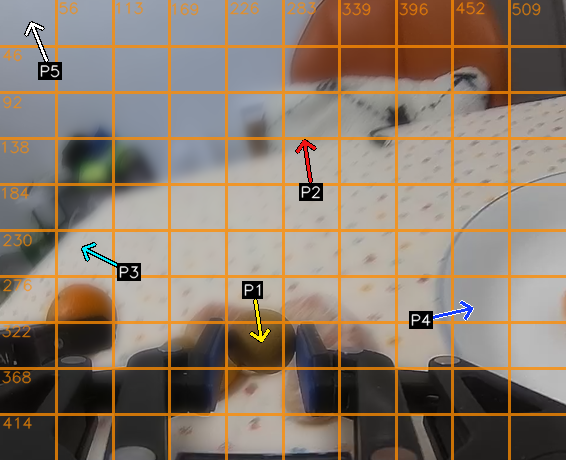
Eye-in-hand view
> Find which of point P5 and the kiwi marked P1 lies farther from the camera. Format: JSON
{"answer": "point P5"}
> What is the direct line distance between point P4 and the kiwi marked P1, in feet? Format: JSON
{"answer_ft": 0.4}
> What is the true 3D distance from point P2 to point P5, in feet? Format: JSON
{"answer_ft": 5.3}
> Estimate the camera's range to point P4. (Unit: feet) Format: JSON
{"answer_ft": 0.7}
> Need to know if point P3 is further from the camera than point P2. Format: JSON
{"answer": false}
